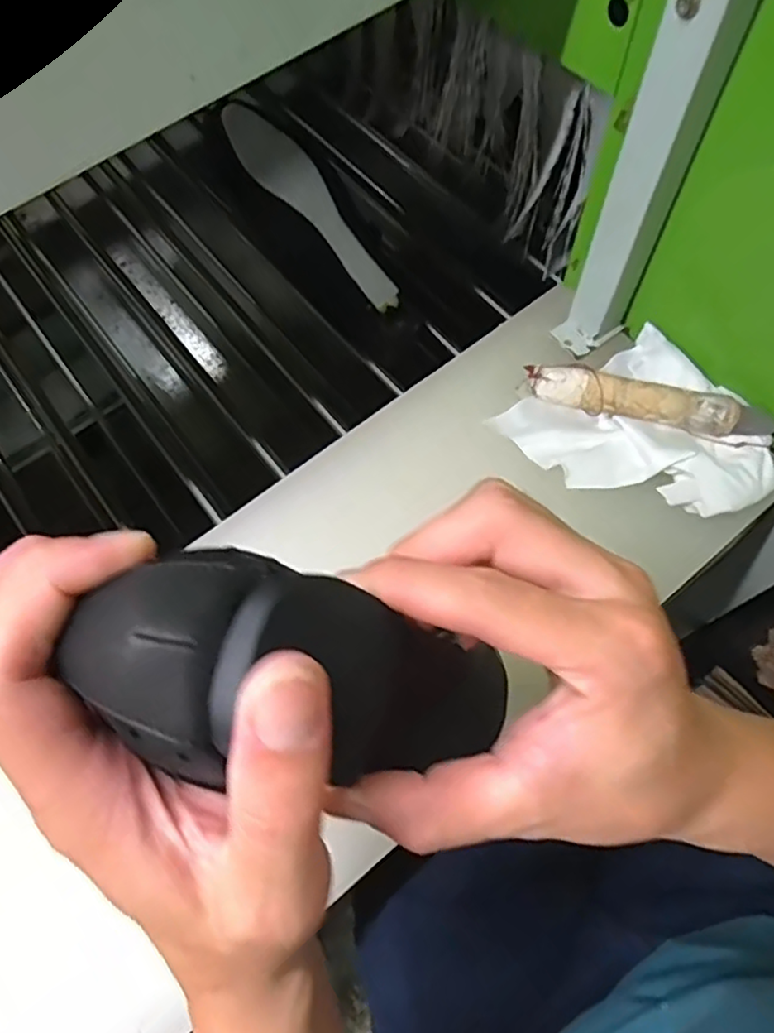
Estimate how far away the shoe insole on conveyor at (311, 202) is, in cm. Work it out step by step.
Endpoints: (223, 107), (398, 294)
True size ≈ 22.6 cm
Apparent size = √((398 − 223)² + (294 − 107)²) = 256 px
Focal length ≈ 630 px
Distance = focal length × true size / apparent size = 630 × 22.6 / 256 = 55.6 cm
